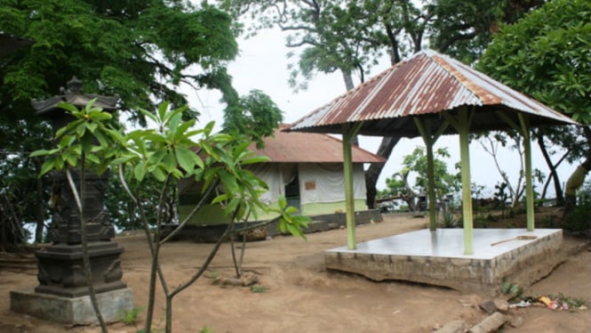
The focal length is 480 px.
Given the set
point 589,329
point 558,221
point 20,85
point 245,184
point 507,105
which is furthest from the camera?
point 558,221

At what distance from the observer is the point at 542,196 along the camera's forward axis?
2156cm

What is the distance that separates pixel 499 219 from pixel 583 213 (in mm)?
2300

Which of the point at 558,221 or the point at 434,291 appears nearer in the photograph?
the point at 434,291

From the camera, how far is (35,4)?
873 cm

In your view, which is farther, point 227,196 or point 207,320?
point 207,320

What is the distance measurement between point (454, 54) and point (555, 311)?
48.4ft

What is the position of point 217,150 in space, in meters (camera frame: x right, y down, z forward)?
(-0.49, -0.10, 3.00)

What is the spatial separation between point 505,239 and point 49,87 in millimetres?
9539

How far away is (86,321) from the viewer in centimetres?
579

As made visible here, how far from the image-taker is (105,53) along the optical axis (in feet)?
30.8

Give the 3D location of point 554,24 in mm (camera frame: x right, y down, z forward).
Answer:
(5744, -3148, 10727)

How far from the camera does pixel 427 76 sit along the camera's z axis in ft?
27.8

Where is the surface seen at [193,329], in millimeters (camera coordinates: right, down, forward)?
(-1223, 1951, 5777)

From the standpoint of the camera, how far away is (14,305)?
6.50 meters

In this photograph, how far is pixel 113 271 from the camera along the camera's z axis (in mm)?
6355

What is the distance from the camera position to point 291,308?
674 centimetres

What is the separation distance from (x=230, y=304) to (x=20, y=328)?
262 centimetres

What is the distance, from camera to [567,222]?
40.6ft

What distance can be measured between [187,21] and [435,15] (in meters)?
11.4

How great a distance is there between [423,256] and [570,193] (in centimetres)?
783

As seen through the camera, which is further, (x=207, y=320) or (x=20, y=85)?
(x=20, y=85)

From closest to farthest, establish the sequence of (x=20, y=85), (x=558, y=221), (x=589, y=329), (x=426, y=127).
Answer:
(x=589, y=329), (x=20, y=85), (x=426, y=127), (x=558, y=221)
